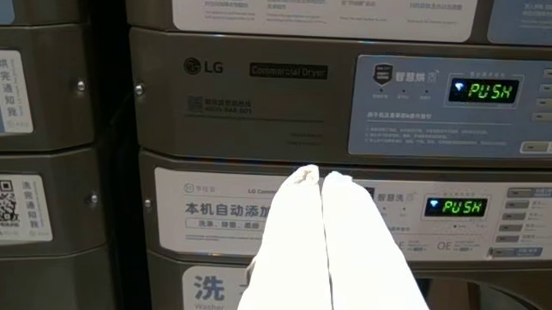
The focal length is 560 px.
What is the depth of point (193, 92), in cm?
56.7
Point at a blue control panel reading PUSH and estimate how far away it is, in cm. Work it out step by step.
Position in the image: (468, 108)
Endpoints: (488, 158), (491, 60)
Apparent span = sqrt((491 - 488)^2 + (158 - 60)^2) = 98 px
Actual span: about 10.3 cm
Depth = focal length * actual span / apparent span = 560 * 10.3 / 98 = 58.9 cm
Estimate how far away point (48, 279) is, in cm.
68.8
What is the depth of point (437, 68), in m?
0.552
